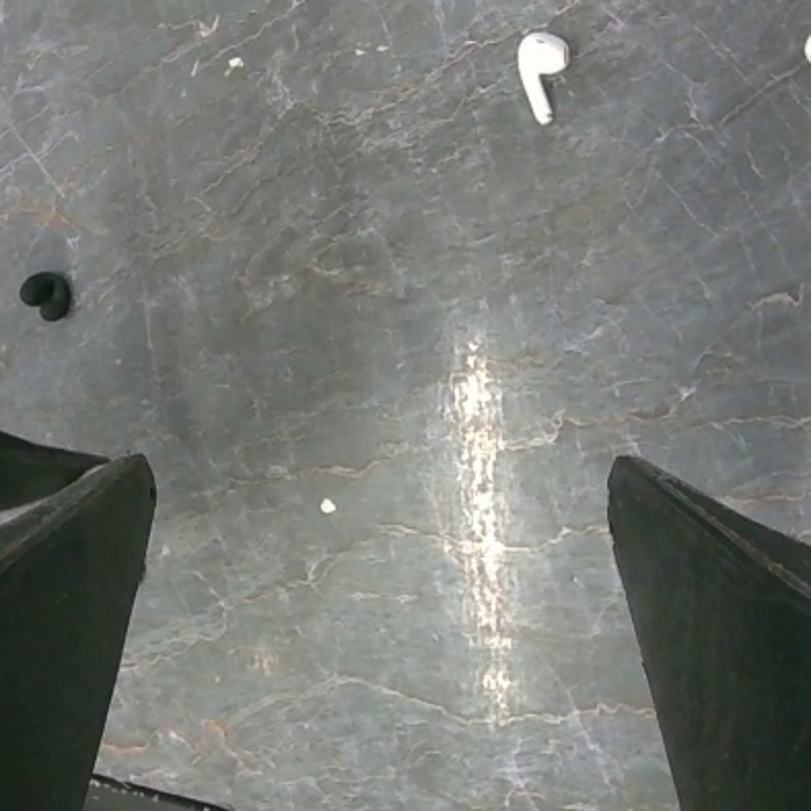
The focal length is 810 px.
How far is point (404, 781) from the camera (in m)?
0.340
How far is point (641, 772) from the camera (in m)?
0.295
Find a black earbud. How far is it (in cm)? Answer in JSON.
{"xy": [48, 291], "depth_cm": 41.4}
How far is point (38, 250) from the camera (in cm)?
42.5
